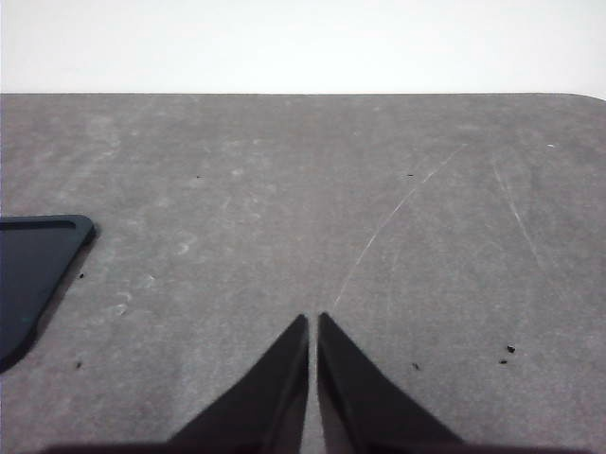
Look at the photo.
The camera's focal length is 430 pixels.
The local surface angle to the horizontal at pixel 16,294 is 0°.
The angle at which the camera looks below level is 34°.
